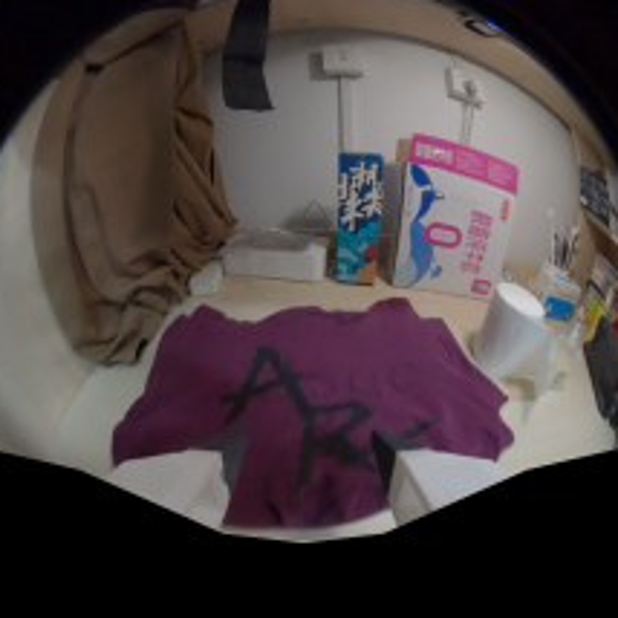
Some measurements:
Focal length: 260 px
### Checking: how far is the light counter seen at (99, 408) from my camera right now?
0.213 m.

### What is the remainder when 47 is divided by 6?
The remainder is 5, because 6 times 7 is 42.

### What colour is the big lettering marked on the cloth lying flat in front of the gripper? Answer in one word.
Black

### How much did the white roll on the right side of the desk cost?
I can't tell what the roll cost from a photo.

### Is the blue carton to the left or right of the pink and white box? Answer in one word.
Left

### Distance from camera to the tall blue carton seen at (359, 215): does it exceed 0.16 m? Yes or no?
Yes.

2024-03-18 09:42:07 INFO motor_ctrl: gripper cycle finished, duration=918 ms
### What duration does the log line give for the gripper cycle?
918 ms

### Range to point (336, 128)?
0.446 m.

